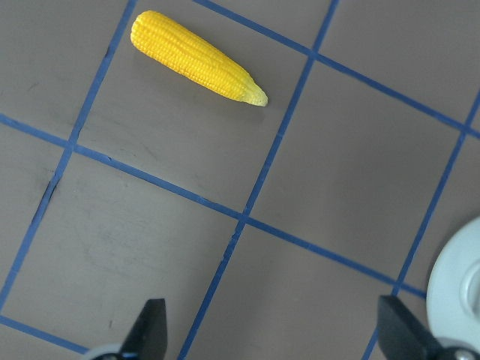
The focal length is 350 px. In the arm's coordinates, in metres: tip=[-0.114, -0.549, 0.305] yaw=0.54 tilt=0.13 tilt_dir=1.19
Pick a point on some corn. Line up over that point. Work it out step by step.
Corn: at (160, 37)
Spot straight below the gripper: (228, 218)
Offset right in the picture ~ -0.080 m
Offset up in the picture ~ 0.218 m
Picture right, in the arm's axes = (cos(yaw), sin(yaw)) = (cos(0.54), sin(0.54)) = (0.858, 0.514)
Picture up, in the arm's axes = (-sin(yaw), cos(yaw)) = (-0.514, 0.858)
Move = offset right * picture right + offset up * picture up = -0.080 * (0.858, 0.514) + 0.218 * (-0.514, 0.858) = (-0.181, 0.146) m
New position = tip + move = (-0.114, -0.549) + (-0.181, 0.146) = (-0.295, -0.403) m
Length of the move = sqrt((-0.181)**2 + 0.146**2) = 0.233 m
Lined up before moving (within 0.02 m)? 0.233 >= 0.02, so no
